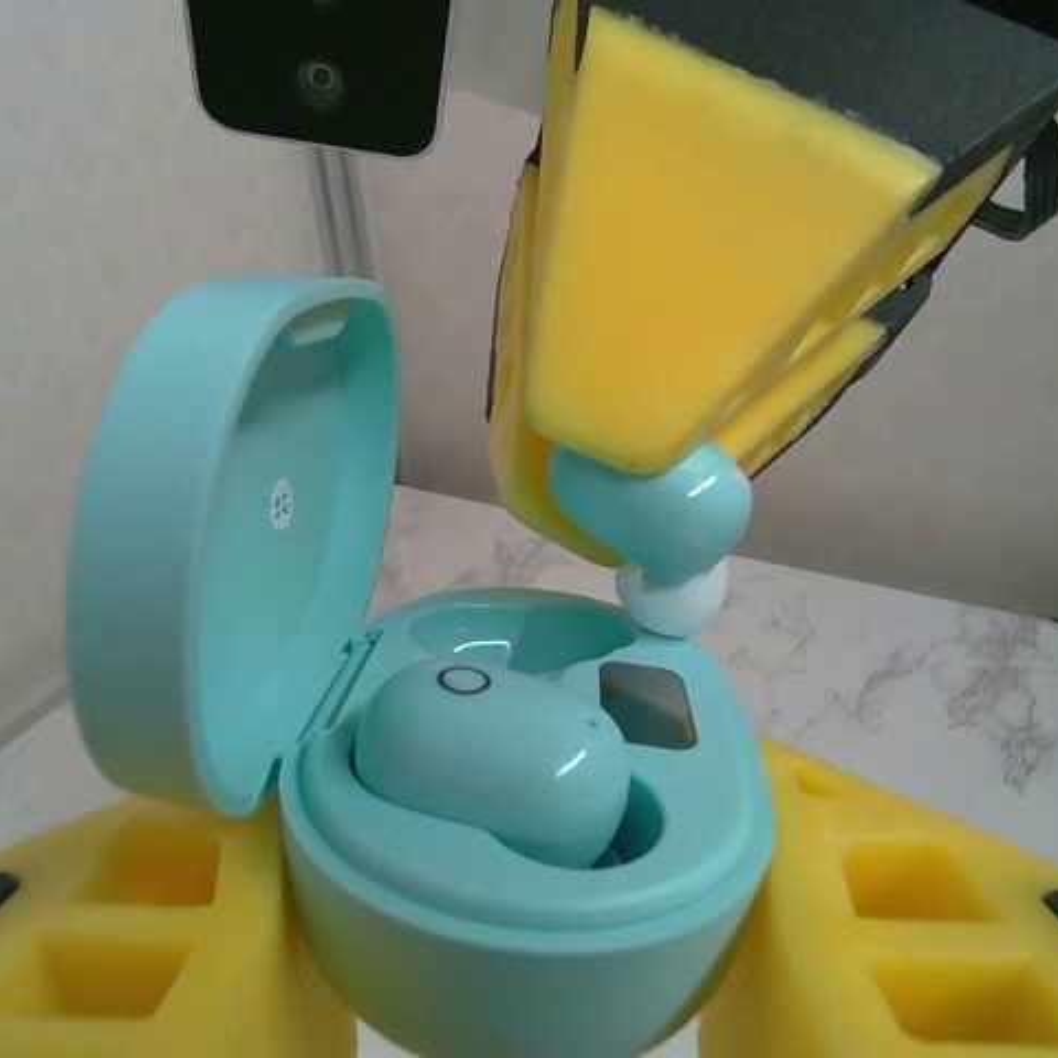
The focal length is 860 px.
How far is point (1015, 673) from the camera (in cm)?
57.9
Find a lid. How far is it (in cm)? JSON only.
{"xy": [199, 527], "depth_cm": 5.7}
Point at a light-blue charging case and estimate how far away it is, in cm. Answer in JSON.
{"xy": [228, 662], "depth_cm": 7.6}
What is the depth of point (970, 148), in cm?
7.7
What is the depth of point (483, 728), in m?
0.069
